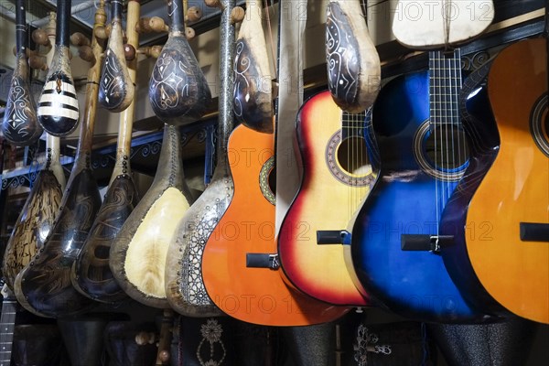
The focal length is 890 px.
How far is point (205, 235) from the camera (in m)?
1.956
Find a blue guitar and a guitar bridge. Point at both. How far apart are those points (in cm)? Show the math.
Blue guitar: at (414, 196), depth ≈ 168.9 cm
Guitar bridge: at (425, 242), depth ≈ 164.6 cm
Difference across the image ≈ 8.6 cm
Depth difference = 168.9 − 164.6 = 4.3 cm
Distance = √(difference across the image² + depth difference²) = √(8.6² + 4.3²) = 9.6 cm
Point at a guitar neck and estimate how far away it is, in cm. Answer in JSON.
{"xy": [445, 88], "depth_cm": 175.5}
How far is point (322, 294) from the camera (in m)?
1.745
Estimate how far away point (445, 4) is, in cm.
149.1
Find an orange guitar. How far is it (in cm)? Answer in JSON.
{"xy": [253, 245], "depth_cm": 190.9}
